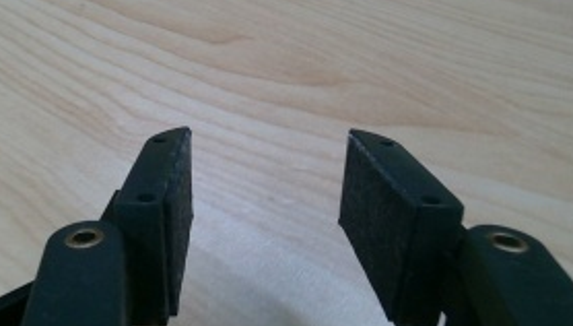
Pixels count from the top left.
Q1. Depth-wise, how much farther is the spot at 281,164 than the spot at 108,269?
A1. Approx. 4.1 inches.

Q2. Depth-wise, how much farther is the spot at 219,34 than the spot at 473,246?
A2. Approx. 5.2 inches.

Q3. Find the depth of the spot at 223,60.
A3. Approx. 7.5 inches.

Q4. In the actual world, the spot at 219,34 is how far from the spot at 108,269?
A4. Approx. 6.3 inches.

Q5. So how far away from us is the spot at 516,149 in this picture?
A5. Approx. 7.0 inches.

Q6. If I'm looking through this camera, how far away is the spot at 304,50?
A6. Approx. 7.9 inches.

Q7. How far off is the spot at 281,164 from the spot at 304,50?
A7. Approx. 2.5 inches.

